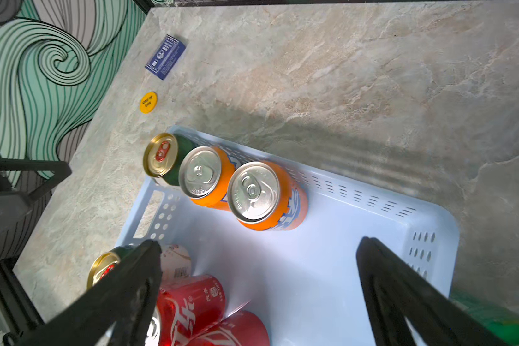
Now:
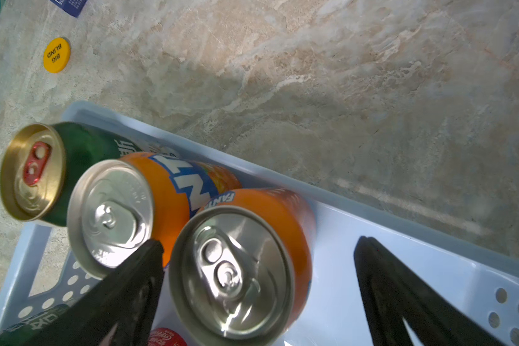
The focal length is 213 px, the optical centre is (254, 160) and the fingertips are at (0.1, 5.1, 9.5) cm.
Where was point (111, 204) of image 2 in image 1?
[201, 165]
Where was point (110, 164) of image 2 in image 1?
[202, 148]
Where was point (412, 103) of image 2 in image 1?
[368, 128]
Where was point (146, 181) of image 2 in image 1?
[218, 155]
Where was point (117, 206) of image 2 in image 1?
[204, 166]
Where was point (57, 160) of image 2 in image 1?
[174, 149]
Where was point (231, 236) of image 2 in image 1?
[255, 175]
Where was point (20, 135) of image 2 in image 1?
[155, 141]
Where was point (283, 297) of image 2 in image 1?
[276, 198]
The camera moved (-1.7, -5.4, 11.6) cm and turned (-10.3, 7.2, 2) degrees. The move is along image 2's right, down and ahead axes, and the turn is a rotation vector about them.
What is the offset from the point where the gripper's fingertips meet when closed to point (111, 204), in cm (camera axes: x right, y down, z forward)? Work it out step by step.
In image 1: (201, 165)
Lens distortion: small
Corrected for the turn = (201, 165) rotated by (10.3, -7.2, -2) degrees = (170, 128)
Shift in y = 128 - 204 = -76 px
Pixels from centre = 128 - 160 = -32 px
Depth = (focal length * move down - pixels from centre * move ahead) / shift = (213 * (-5.4) - (-32) * 11.6) / (-76) = (-1150.2 - (-371.2)) / (-76) = -779 / (-76) = 10.2 cm
Right of the camera = (x - centre x) * depth / focal length = (111 - 254) * 10.2 / 213 = -6.8 cm
Down from the camera = (y - centre y) * depth / focal length = (204 - 160) * 10.2 / 213 = 2.1 cm
From the fingertips = (right, down, depth) - fingertips = (-6.8, 2.1, 10.2) - (0.1, 5.1, 9.5) = (-6.9, -3.0, 0.7) cm
Between the fingers? no
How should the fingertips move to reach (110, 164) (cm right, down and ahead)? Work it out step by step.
In image 1: (202, 148)
Lens distortion: small
Corrected for the turn = (202, 148) rotated by (10.3, -7.2, -2) degrees = (170, 110)
Shift in x = 170 - 110 = 60 px
Pixels from centre = 170 - 254 = -84 px
Depth = (focal length * move right - pixels from centre * move ahead) / shift = (213 * (-1.7) - (-84) * 11.6) / 60 = (-362.1 - (-974.4)) / 60 = 612.3 / 60 = 10.2 cm
Right of the camera = (x - centre x) * depth / focal length = (110 - 254) * 10.2 / 213 = -6.9 cm
Down from the camera = (y - centre y) * depth / focal length = (164 - 160) * 10.2 / 213 = 0.2 cm
From the fingertips = (right, down, depth) - fingertips = (-6.9, 0.2, 10.2) - (0.1, 5.1, 9.5) = (-7.0, -4.9, 0.7) cm
Between the fingers? no
